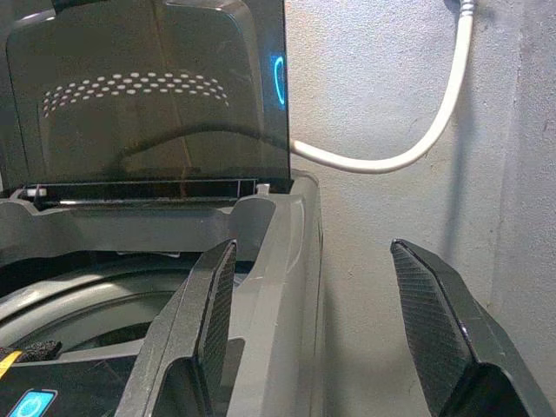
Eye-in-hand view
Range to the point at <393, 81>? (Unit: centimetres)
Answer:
Close to 57.4 cm.
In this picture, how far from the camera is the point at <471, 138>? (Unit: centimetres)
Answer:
The point at <471, 138> sits about 57.7 cm away.
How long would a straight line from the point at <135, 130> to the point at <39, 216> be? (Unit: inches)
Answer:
I'd say 7.1 in.
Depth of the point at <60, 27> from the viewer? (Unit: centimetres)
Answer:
It's 44.4 cm away.
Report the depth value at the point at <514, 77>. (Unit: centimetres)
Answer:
That's 54.4 cm.
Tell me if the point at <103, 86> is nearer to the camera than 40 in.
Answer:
Yep.
